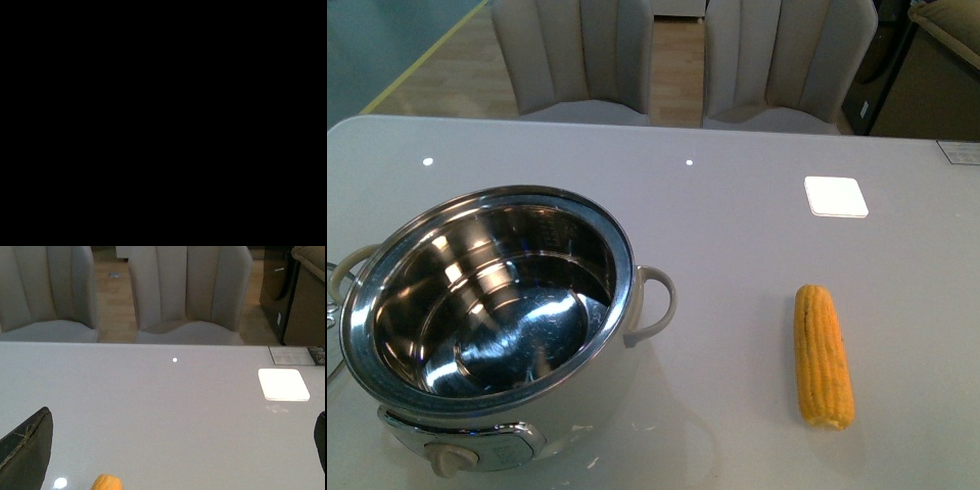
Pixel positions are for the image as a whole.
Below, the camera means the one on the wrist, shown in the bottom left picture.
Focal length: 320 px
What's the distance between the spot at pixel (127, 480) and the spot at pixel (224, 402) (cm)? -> 24.9 cm.
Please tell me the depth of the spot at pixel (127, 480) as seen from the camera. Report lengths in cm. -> 47.7 cm.
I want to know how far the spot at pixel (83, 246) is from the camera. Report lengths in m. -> 1.146 m.
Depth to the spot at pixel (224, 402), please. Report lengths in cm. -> 62.7 cm.
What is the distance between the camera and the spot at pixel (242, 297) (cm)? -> 116.7 cm.
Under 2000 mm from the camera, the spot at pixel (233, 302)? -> Yes.
